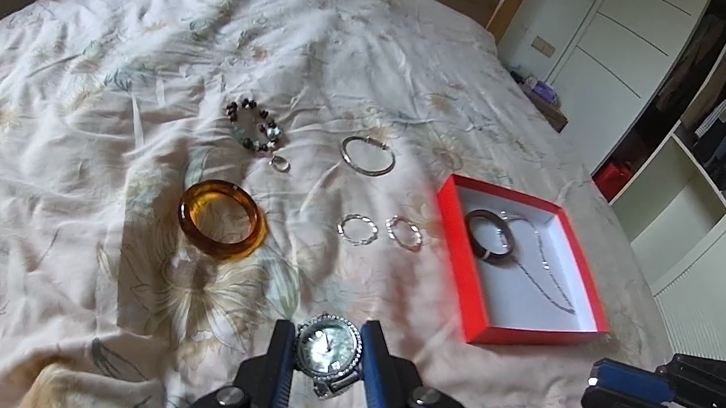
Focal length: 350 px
Would turning the camera left reduce the error in centring the red box at column 511, row 311?
A. no
B. yes
Answer: A
To find the red box at column 511, row 311 in a copy of this photo flipped top-to-bottom, should you look on the right or left?
A. left
B. right
Answer: B
